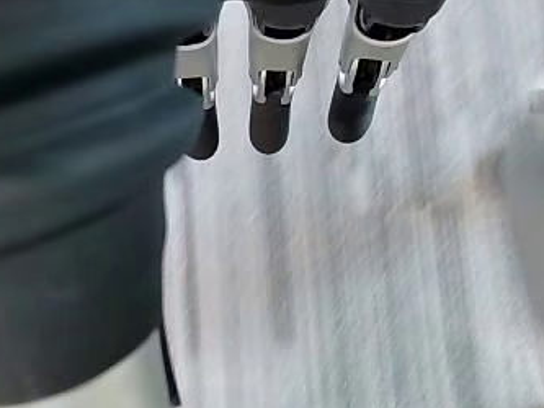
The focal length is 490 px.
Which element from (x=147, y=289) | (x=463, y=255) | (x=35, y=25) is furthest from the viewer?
(x=463, y=255)

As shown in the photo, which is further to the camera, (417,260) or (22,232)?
(417,260)

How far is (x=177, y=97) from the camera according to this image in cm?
6.4

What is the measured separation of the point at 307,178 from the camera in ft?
1.945

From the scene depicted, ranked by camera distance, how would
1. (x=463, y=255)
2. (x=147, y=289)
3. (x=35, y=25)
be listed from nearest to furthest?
(x=35, y=25) → (x=147, y=289) → (x=463, y=255)

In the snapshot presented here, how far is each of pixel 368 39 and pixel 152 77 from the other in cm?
9.3

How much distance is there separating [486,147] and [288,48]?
1.463 feet

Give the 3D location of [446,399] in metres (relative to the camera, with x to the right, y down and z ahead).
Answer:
(0.183, 0.206, 0.548)

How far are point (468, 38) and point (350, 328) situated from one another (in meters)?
0.344

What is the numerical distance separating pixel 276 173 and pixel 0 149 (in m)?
0.559

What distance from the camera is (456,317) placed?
1.794ft

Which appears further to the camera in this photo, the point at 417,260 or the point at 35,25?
the point at 417,260

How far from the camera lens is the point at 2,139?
4.7cm

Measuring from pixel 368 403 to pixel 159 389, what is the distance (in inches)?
21.54

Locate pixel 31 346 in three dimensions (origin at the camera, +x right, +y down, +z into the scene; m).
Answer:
(-0.028, 0.017, 0.056)

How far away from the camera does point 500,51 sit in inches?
21.14

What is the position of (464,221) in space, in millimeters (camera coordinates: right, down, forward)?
(203, 18, 546)

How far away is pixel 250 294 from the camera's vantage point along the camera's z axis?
0.611 m

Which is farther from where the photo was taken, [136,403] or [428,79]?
[428,79]

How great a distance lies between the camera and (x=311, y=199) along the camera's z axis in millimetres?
591

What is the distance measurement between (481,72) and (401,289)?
0.248 meters

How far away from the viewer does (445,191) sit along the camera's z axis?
55.1 cm

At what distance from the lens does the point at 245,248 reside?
0.614 m
